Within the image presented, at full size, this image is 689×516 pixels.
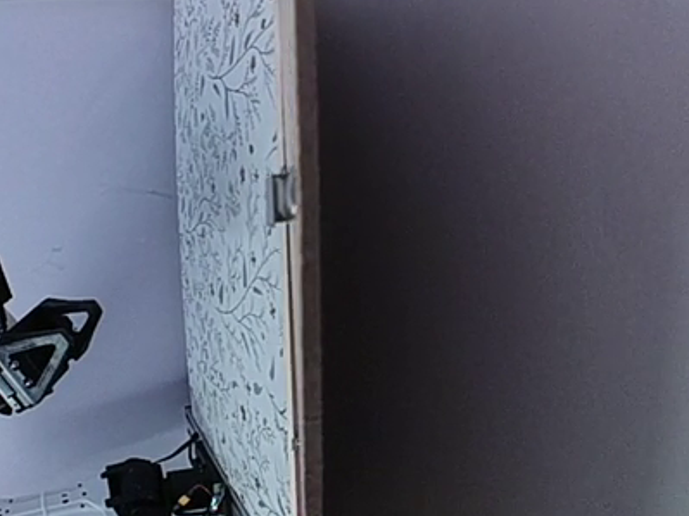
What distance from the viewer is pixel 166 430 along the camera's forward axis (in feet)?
3.178

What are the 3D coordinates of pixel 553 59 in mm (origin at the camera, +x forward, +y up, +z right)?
(179, 65, 70)

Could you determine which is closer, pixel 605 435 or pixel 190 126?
pixel 605 435

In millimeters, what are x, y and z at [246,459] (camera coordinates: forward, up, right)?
(612, -221, -106)

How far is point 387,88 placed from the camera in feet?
0.924

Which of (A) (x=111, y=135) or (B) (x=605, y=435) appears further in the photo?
(A) (x=111, y=135)

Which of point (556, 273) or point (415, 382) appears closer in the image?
point (556, 273)

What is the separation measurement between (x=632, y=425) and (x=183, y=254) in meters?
0.771

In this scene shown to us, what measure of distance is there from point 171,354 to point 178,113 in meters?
0.403

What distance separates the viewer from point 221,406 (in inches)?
27.83

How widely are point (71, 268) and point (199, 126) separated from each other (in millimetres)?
362

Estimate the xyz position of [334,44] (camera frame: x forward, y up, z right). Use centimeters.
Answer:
(32.9, 12.5, -0.5)

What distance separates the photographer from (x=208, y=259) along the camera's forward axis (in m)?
0.693

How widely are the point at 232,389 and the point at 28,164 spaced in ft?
1.691

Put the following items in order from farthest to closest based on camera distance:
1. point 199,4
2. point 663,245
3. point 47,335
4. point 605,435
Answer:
point 199,4 → point 47,335 → point 605,435 → point 663,245

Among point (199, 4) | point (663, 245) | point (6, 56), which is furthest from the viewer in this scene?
point (6, 56)

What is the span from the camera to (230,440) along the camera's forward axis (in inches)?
26.43

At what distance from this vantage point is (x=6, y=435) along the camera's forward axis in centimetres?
84.4

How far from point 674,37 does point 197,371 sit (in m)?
0.795

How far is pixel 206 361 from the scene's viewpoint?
775 millimetres

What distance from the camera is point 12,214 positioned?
2.723 feet

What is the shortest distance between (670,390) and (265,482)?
1.539ft

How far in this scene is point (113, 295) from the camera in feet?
2.986
